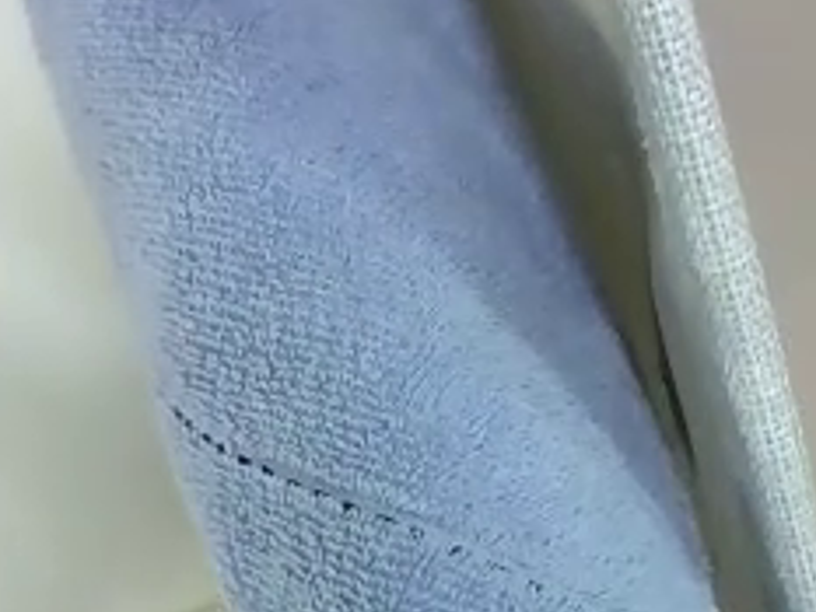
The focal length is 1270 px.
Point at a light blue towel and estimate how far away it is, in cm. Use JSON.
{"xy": [376, 421], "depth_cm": 16.3}
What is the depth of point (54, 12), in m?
0.186
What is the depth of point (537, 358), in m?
0.174
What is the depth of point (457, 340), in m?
0.170
